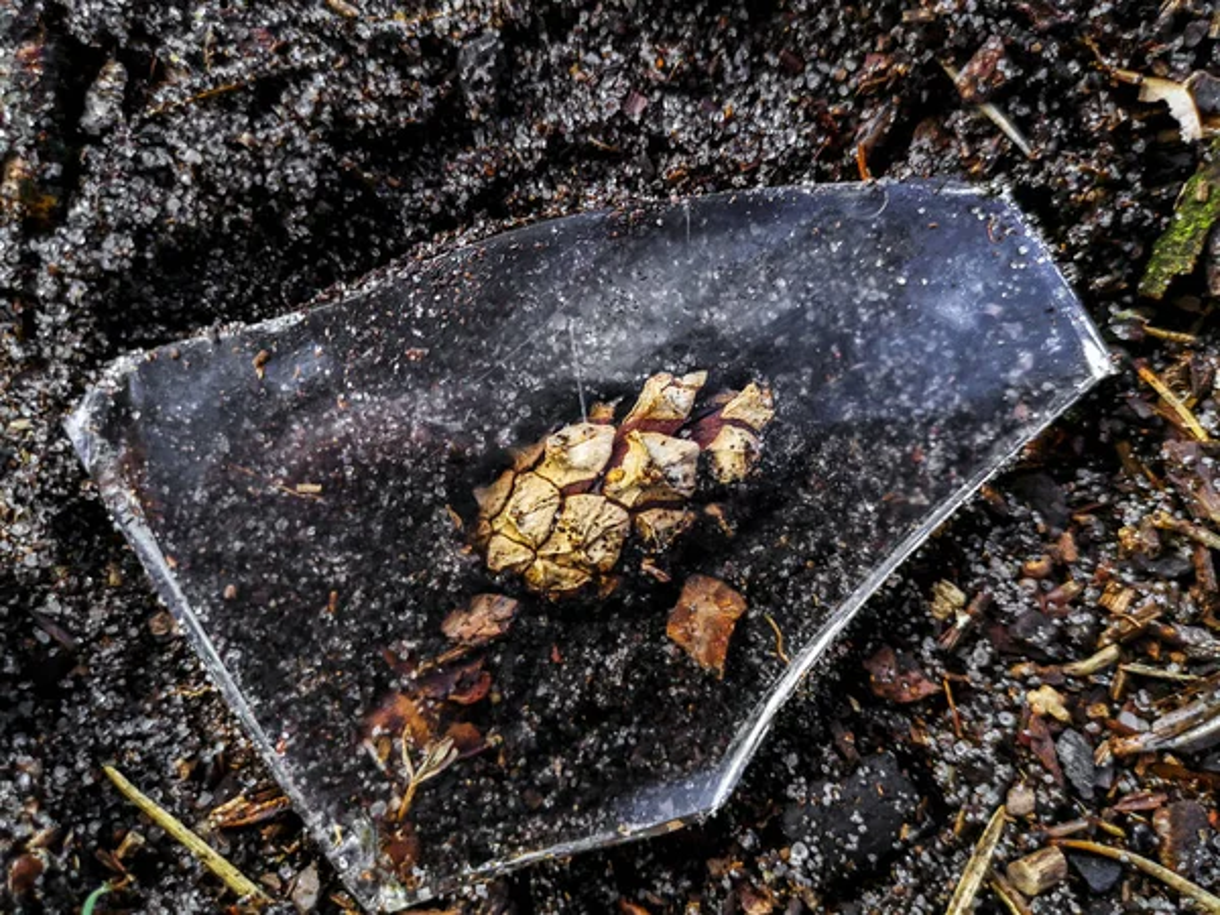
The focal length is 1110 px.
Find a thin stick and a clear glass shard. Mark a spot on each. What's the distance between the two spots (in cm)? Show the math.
Thin stick: at (186, 838), depth ≈ 13.4 cm
Clear glass shard: at (590, 517), depth ≈ 12.5 cm
Difference across the image ≈ 6.3 cm
Depth difference = 13.4 − 12.5 = 0.9 cm
Straight-line distance = √(difference across the image² + depth difference²) = √(6.3² + 0.9²) = 6.4 cm
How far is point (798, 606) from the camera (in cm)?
13.0
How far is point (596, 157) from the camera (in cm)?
14.2
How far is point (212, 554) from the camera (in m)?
0.12
